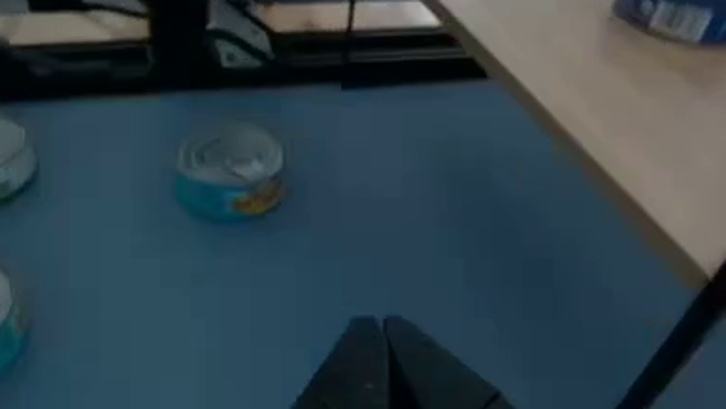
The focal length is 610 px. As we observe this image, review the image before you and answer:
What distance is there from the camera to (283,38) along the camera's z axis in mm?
627

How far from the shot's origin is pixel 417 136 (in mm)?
547

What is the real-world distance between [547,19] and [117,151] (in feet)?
1.09

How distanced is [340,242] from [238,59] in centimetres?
24.6

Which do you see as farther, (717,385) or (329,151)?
(329,151)

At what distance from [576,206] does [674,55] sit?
15.2cm

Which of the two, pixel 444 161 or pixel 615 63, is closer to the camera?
pixel 615 63

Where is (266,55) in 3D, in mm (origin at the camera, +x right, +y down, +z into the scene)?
(-94, -143, 594)

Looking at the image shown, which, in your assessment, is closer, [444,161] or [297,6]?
[444,161]

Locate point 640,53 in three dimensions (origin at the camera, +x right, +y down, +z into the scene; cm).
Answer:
(15.7, -8.5, 36.6)

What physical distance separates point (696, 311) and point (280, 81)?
44.4 centimetres

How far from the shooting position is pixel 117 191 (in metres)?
0.45

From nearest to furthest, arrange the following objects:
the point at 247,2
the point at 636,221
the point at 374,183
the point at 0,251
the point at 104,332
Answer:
1. the point at 636,221
2. the point at 104,332
3. the point at 0,251
4. the point at 374,183
5. the point at 247,2

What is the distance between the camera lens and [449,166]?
516mm

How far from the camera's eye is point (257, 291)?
15.21 inches

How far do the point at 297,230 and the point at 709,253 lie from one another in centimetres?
26.6

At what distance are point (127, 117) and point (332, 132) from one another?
7.07 inches

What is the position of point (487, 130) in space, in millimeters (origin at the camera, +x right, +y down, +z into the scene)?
(110, -65, 567)

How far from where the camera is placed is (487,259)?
435 millimetres

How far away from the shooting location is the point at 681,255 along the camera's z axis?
0.24 metres

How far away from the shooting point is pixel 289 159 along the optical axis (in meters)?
0.50

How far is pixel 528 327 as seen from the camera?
15.37 inches

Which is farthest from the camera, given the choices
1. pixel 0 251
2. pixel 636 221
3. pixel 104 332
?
pixel 0 251
